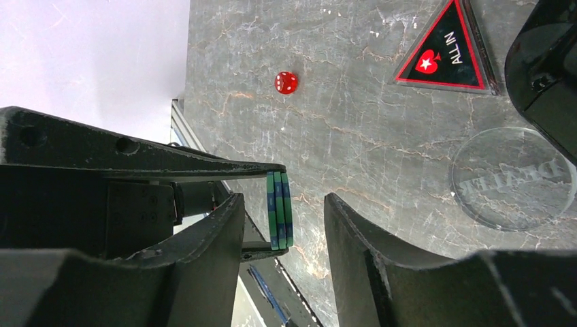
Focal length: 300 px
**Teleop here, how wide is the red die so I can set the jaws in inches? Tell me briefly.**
The red die: about 1.0 inches.

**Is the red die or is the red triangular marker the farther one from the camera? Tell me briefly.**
The red die, by depth.

